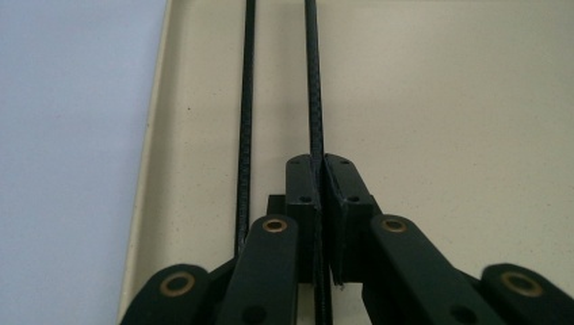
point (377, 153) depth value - 13.3 cm.
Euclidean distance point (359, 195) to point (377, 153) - 6.1 cm.
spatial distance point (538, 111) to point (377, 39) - 9.7 cm.
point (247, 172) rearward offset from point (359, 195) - 4.3 cm.
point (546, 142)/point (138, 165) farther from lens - Point (546, 142).
